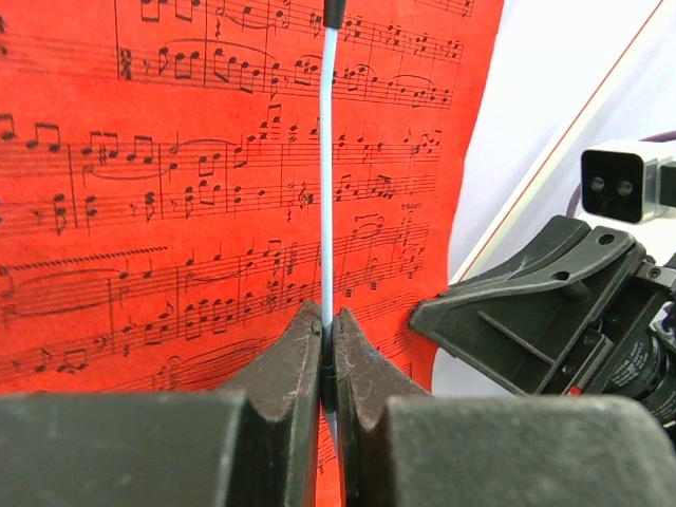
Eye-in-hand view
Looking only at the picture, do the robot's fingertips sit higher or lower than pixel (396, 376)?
The robot's fingertips are higher in the picture.
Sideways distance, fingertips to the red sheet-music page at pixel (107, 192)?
The off-center distance of the red sheet-music page at pixel (107, 192) from the gripper centerline is 5.3 centimeters left.
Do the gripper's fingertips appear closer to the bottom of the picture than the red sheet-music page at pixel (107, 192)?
Yes.
